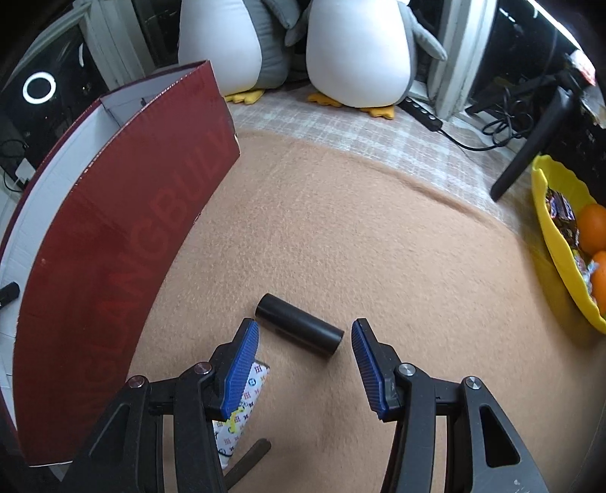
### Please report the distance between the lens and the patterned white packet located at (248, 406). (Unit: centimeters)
11.5 cm.

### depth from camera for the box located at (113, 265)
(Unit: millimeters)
105 mm.

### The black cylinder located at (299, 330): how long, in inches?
2.0 in.

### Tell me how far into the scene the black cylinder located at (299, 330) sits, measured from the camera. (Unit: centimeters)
12.8 cm.

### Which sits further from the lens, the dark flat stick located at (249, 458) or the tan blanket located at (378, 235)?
The tan blanket.

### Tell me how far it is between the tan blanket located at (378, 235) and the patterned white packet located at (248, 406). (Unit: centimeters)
14.2 cm.

